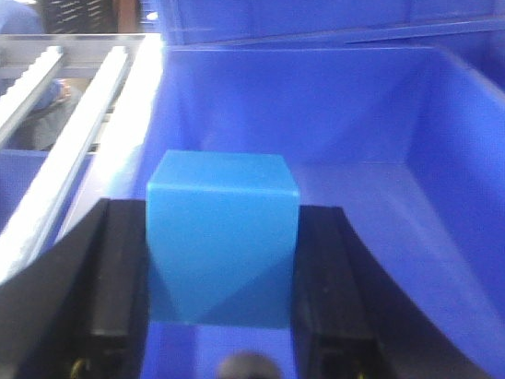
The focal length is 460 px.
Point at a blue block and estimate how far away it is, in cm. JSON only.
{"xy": [223, 208], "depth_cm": 10.3}
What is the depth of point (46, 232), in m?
0.56
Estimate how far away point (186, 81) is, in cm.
58.4
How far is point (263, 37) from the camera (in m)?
0.57
